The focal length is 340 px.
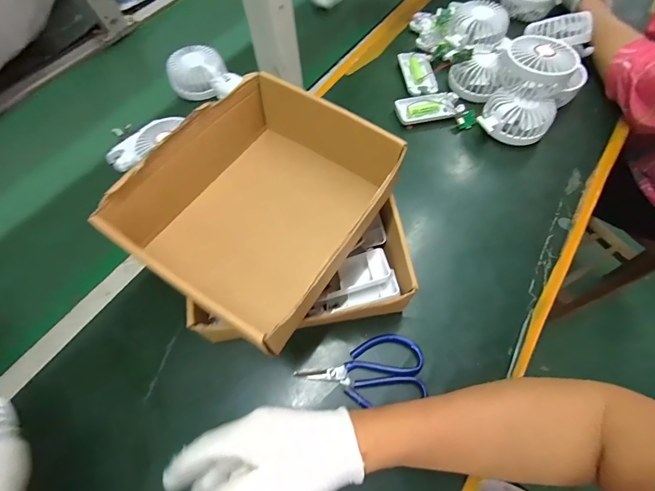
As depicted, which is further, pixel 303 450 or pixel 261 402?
pixel 261 402

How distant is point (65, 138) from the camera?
0.597 meters

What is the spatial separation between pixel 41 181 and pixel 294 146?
0.509 meters

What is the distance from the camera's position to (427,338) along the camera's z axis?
0.358 m

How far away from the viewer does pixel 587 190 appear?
17.18 inches

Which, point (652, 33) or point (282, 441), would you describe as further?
point (652, 33)

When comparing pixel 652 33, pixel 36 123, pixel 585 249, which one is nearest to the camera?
pixel 652 33

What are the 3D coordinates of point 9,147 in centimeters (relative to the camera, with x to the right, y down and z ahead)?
(-52.8, -16.2, 55.7)

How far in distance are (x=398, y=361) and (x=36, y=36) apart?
81.1cm

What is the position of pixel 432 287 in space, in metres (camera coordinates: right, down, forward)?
(0.117, 0.047, 0.373)

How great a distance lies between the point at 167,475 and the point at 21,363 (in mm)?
230

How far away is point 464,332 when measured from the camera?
0.353m

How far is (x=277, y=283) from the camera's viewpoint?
31.5 cm

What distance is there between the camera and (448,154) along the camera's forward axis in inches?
19.02

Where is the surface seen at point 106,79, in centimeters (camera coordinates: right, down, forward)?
(-40.5, -30.3, 61.4)

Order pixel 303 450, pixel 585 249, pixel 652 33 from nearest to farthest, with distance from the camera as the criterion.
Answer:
1. pixel 303 450
2. pixel 652 33
3. pixel 585 249

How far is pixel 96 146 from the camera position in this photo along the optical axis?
2.035 feet

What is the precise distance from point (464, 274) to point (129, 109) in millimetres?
654

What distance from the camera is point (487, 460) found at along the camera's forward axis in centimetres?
26.1

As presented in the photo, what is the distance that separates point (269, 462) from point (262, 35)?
0.420 m

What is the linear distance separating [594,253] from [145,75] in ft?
4.377

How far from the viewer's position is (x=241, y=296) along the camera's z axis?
11.89 inches

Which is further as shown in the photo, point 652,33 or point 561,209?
point 652,33
